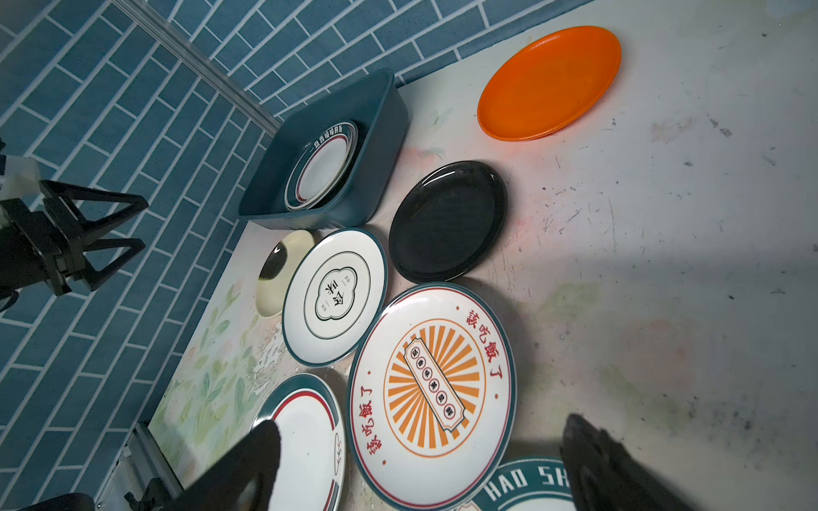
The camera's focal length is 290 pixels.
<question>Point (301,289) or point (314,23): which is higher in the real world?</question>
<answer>The one that's higher is point (314,23).</answer>
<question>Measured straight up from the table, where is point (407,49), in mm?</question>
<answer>Relative to the table, the height of point (407,49) is 37 millimetres.</answer>
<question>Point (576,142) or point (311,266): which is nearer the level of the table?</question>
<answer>The one that's lower is point (576,142).</answer>
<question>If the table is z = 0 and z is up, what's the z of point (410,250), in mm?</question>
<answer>Point (410,250) is 16 millimetres above the table.</answer>
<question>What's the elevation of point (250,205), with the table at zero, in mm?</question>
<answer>Relative to the table, the height of point (250,205) is 61 millimetres.</answer>
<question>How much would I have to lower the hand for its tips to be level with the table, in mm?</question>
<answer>The fingertips are 165 millimetres off the table.</answer>
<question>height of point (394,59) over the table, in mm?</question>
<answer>Point (394,59) is 34 millimetres above the table.</answer>
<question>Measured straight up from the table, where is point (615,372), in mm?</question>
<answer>Point (615,372) is 0 millimetres above the table.</answer>
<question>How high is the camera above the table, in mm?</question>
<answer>The lens's height over the table is 254 millimetres.</answer>
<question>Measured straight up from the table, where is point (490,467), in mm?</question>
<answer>Point (490,467) is 25 millimetres above the table.</answer>
